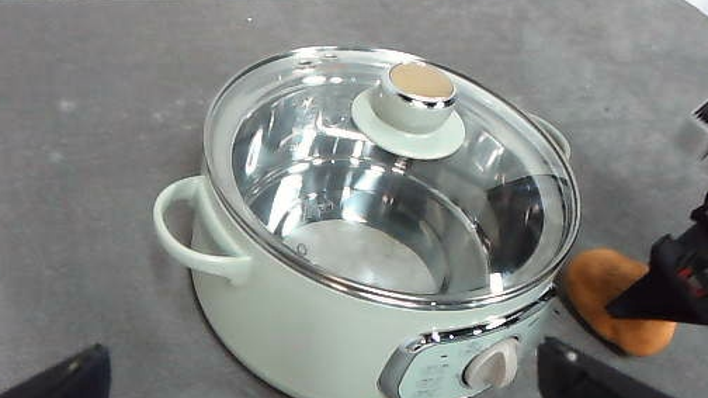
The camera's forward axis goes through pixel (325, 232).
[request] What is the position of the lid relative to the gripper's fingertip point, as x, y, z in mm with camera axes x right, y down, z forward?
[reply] (45, -76, 377)
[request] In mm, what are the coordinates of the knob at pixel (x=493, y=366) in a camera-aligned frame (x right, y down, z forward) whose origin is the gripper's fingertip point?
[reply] (95, 48, 228)
